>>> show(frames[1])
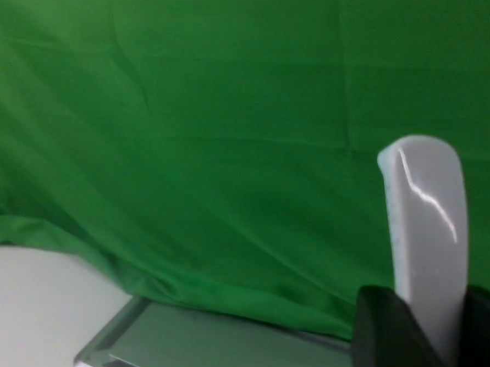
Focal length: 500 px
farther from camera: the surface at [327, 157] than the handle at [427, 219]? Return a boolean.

True

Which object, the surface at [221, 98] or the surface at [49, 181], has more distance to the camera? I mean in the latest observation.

surface at [49, 181]

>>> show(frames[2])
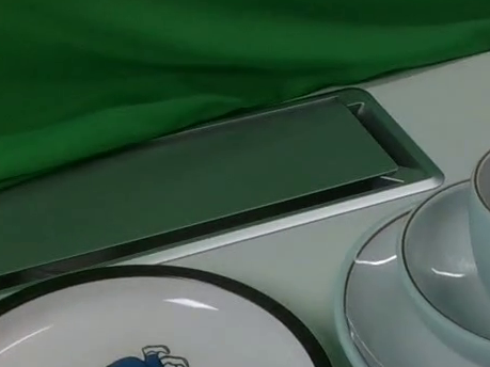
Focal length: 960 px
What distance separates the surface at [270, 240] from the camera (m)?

0.525

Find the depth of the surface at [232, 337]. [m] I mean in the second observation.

0.451

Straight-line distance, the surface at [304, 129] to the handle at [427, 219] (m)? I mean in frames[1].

0.241

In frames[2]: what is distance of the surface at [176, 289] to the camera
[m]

0.468

